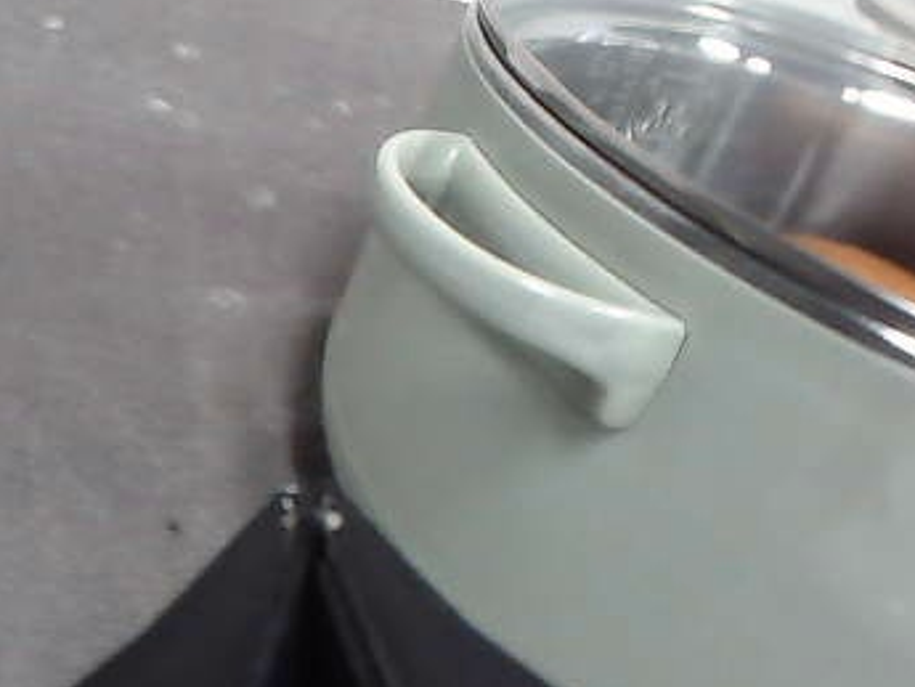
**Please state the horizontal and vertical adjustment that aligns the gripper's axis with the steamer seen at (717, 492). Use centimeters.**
right 7.4, down 4.1

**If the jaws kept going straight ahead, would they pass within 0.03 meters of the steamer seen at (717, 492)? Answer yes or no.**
no

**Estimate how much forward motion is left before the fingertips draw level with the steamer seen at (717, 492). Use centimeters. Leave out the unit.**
7.5

